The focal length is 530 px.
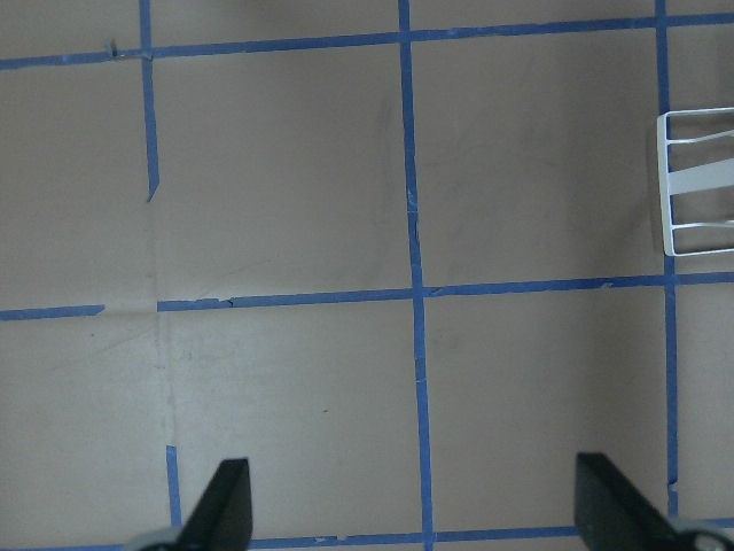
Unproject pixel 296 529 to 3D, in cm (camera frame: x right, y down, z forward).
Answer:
(-7.1, 24.9, 52.3)

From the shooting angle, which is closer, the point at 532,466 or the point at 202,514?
the point at 202,514

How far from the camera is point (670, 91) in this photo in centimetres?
49.1

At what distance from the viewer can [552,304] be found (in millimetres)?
505

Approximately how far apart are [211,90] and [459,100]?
0.758 feet

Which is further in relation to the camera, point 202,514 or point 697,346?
point 697,346

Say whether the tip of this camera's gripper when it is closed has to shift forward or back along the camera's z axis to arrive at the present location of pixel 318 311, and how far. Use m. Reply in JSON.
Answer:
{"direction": "forward", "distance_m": 0.350}

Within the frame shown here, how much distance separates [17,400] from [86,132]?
26.9 cm

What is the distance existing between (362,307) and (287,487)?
0.629 ft

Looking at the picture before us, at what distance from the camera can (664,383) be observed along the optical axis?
1.666 ft

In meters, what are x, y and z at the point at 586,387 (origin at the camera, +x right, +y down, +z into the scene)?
(0.207, 0.107, 0.509)

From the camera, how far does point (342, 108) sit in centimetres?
49.7

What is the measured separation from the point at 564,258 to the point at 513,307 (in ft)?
0.22

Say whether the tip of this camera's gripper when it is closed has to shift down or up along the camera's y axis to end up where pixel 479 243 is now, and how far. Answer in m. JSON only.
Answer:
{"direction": "up", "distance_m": 0.088}

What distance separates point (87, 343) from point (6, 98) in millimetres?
246

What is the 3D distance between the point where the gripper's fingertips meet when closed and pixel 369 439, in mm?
370

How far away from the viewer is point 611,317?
50.5cm

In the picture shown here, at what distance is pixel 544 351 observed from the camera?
508 millimetres

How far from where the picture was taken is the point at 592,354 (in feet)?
1.67

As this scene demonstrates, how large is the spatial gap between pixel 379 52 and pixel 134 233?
0.29 m

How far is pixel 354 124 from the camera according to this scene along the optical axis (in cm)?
49.8

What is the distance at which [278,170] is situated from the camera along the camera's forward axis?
0.50 meters

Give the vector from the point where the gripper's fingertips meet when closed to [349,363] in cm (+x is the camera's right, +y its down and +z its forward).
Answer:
(-3.1, 2.7, 35.2)

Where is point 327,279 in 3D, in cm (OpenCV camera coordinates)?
(-4.0, 0.4, 50.8)

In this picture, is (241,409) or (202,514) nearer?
(202,514)
